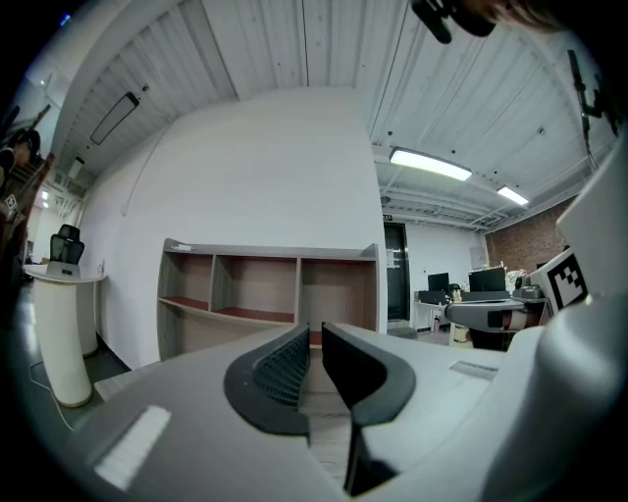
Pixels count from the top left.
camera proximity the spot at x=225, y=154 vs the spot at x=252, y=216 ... the spot at x=252, y=216
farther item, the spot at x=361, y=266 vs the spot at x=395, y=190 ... the spot at x=395, y=190
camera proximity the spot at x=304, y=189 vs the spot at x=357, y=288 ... the spot at x=357, y=288
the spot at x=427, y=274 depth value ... 121.1 inches
